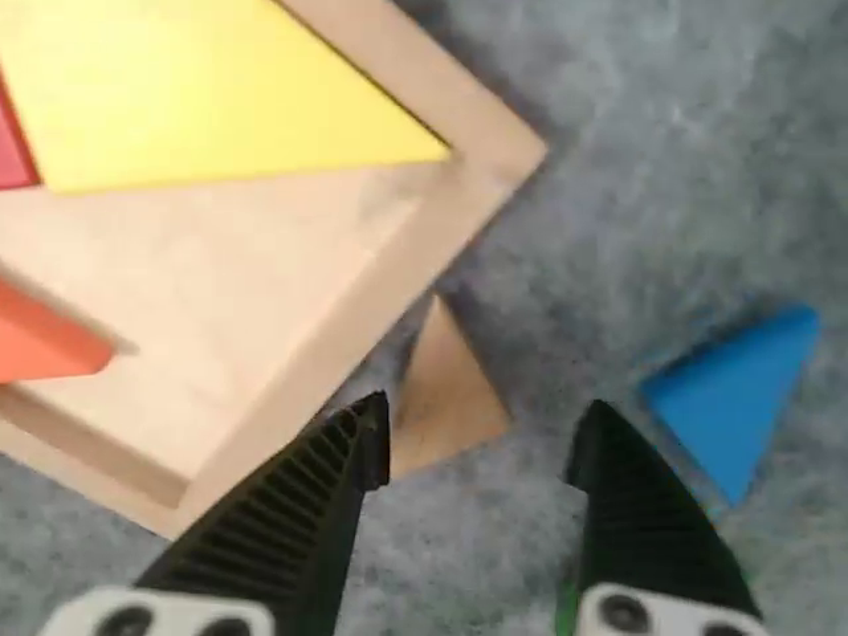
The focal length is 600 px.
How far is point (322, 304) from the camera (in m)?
0.118
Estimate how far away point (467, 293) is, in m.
0.120
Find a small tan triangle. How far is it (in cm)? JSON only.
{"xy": [444, 390], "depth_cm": 12.0}
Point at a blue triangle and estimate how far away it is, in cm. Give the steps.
Location: (736, 390)
Edge pixels: (684, 447), (818, 330)
Span in pixels = √((818 − 684)² + (447 − 330)²) = 178 px
Real span ≈ 3.4 cm
Distance from the camera = focal length × real span / span in pixels = 600 × 3.4 / 178 = 11.5 cm
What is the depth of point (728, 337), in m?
0.121
